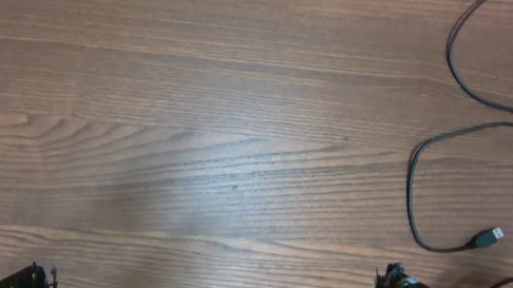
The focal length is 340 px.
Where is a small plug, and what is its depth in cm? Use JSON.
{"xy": [486, 238], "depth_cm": 42.6}
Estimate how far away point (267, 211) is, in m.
0.404
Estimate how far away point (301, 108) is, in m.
0.425
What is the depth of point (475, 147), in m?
0.448
